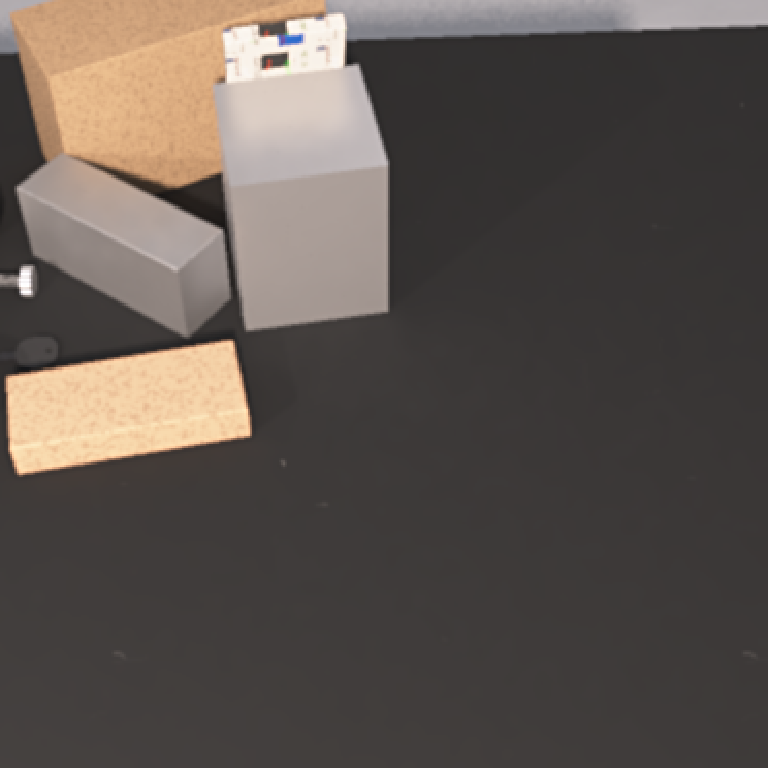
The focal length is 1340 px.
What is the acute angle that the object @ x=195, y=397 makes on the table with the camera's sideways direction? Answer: 13 deg
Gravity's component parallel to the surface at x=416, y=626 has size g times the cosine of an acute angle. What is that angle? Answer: 90 deg
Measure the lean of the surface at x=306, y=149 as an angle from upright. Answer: 90 deg
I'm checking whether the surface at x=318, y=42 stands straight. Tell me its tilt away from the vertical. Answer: 18 deg
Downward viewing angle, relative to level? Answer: 49 deg
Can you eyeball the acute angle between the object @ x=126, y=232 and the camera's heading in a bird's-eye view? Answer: 55 deg
